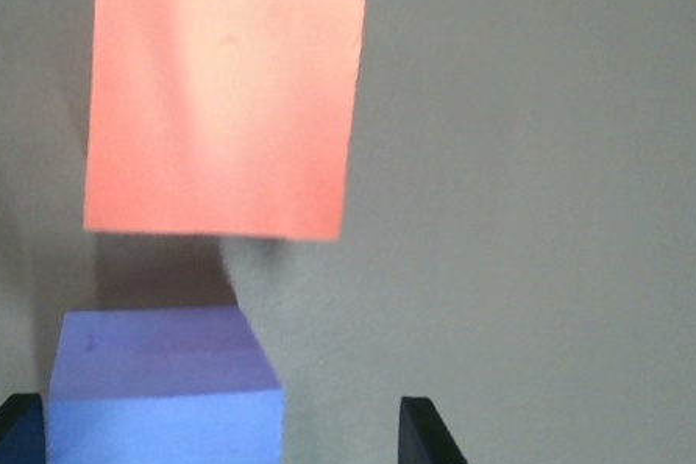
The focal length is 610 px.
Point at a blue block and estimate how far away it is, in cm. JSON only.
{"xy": [166, 406], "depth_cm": 15.0}
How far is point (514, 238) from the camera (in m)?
0.23
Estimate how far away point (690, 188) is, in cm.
24.7
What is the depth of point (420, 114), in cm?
21.4
